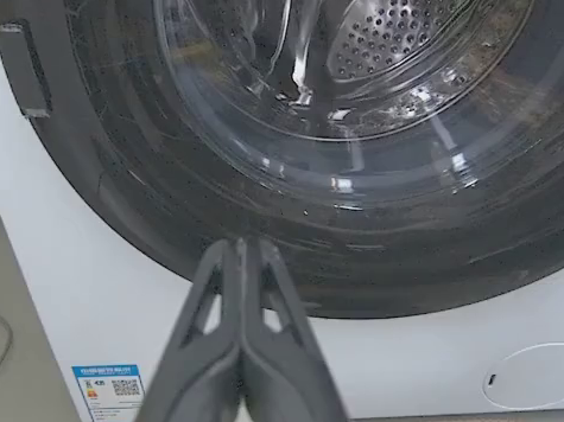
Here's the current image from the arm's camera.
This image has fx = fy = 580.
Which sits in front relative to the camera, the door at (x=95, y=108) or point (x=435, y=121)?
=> The door at (x=95, y=108)
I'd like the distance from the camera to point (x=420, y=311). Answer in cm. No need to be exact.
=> Roughly 48 centimeters
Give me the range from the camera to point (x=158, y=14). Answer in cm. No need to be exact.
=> Roughly 40 centimeters
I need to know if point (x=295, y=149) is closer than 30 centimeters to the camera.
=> No
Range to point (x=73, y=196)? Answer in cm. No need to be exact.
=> Roughly 45 centimeters
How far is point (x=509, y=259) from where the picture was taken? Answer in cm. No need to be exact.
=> Roughly 46 centimeters
